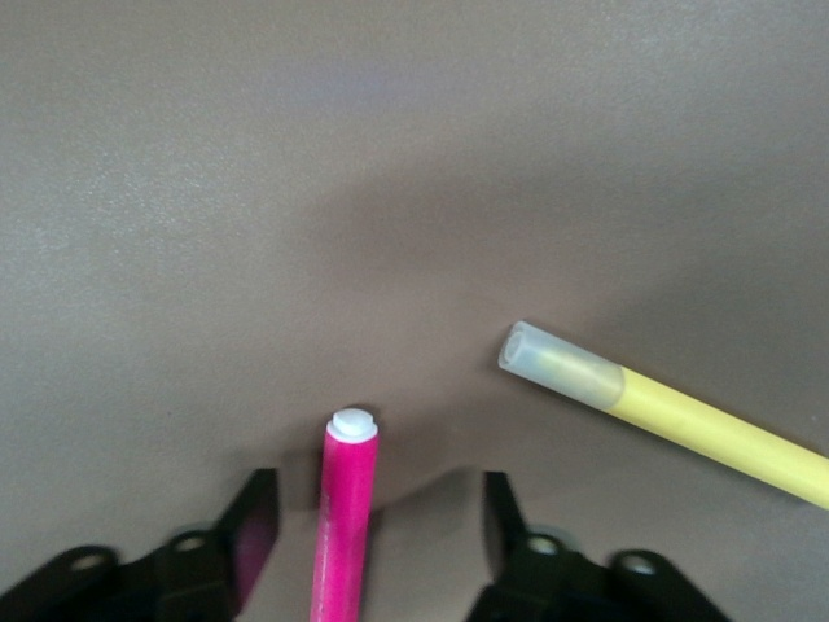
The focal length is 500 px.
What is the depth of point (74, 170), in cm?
13.9
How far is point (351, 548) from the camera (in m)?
0.16
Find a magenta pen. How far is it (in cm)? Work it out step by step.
Location: (350, 450)
Edge pixels: (321, 514), (368, 517)
Size in the image = √((368 − 321)² + (517 − 514)²) = 47 px
True size ≈ 1.5 cm
Depth = focal length × true size ÷ size in the image = 500 × 1.5 ÷ 47 = 16.0 cm
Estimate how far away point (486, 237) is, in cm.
15.1
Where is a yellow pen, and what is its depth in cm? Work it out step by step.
Location: (539, 357)
Edge pixels: (662, 435), (681, 393)
Size in the image = √((681 − 662)² + (435 − 393)²) = 46 px
True size ≈ 1.5 cm
Depth = focal length × true size ÷ size in the image = 500 × 1.5 ÷ 46 = 16.3 cm
